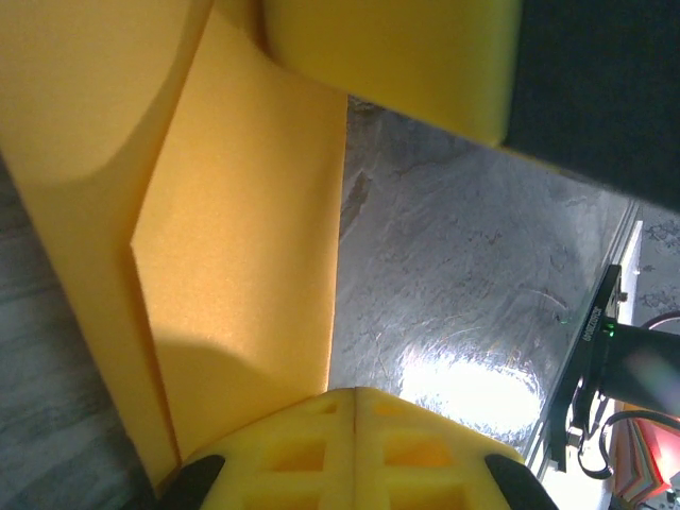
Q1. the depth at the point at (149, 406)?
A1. 6.2 centimeters.

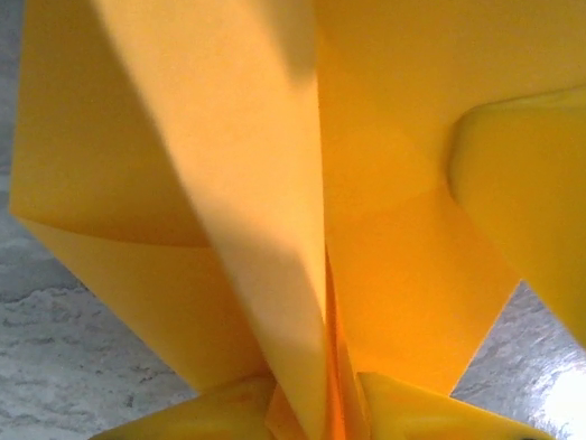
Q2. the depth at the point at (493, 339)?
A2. 12.3 centimeters.

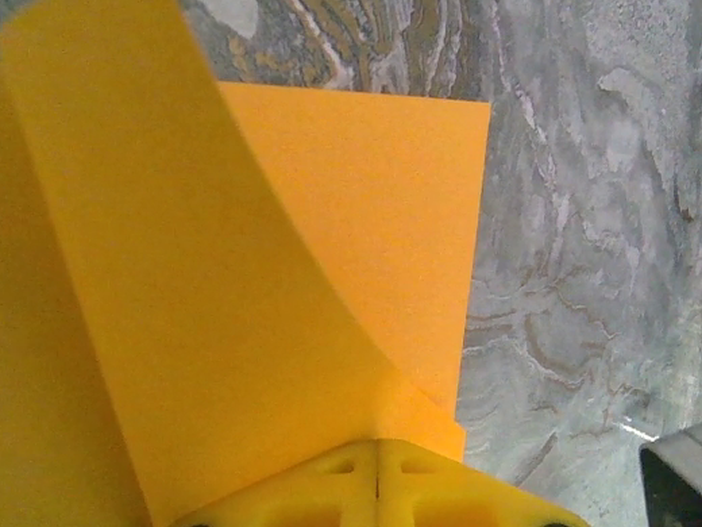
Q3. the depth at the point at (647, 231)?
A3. 17.7 centimeters.

